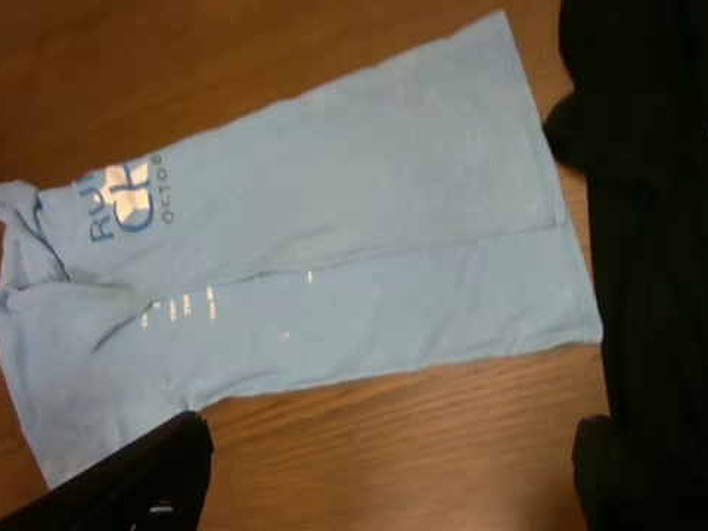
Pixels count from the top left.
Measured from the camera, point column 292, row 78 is 21.5 inches away.
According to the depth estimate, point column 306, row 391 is 19.3 inches from the camera.
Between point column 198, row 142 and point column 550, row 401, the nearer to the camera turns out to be point column 550, row 401.
